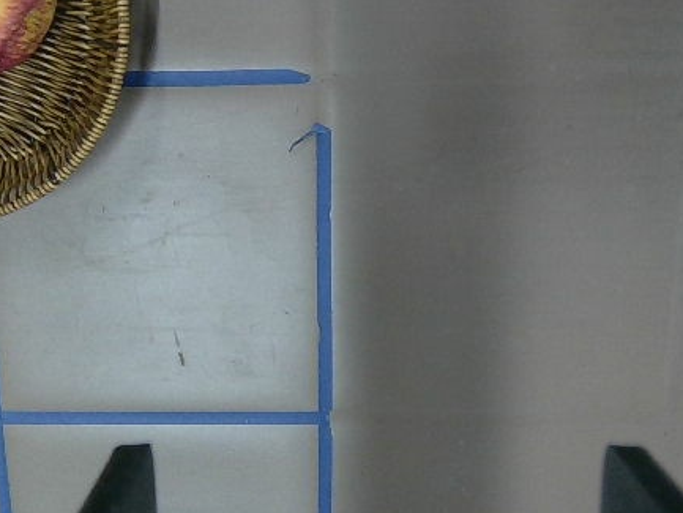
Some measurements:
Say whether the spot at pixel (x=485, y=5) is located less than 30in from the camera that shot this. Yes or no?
Yes
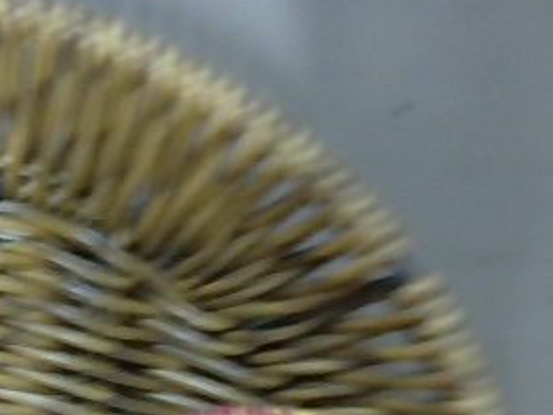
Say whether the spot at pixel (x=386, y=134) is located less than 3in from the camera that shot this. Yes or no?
No
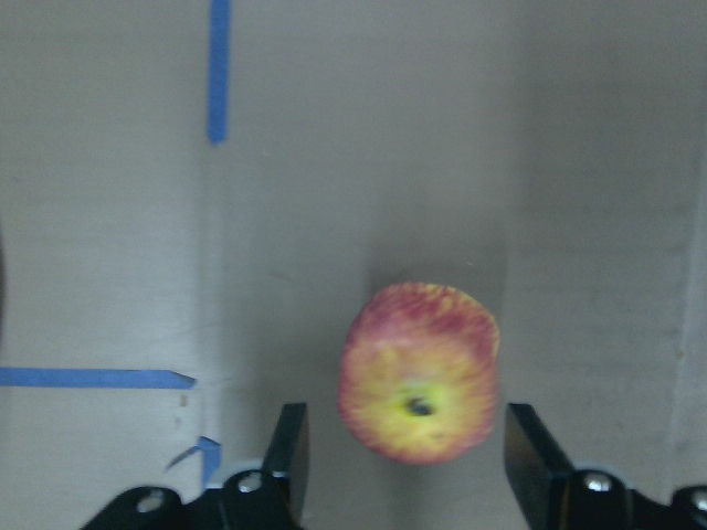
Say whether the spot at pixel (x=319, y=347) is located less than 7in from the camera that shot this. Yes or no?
No
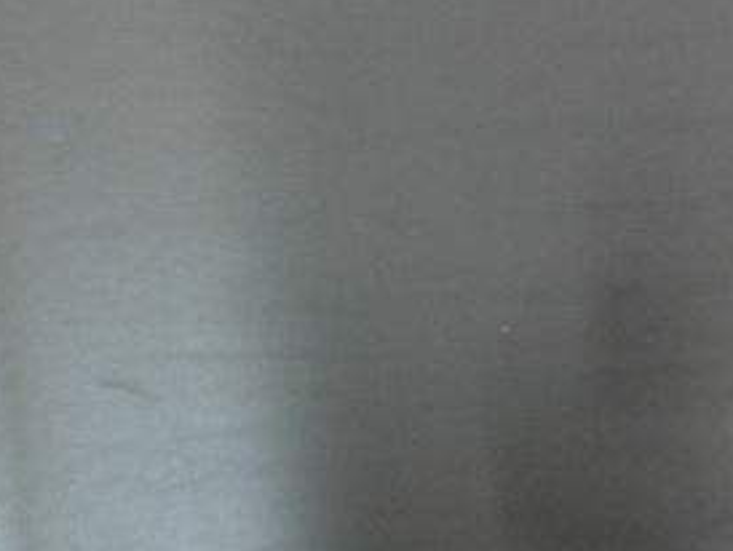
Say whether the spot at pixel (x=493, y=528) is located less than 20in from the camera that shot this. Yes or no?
Yes
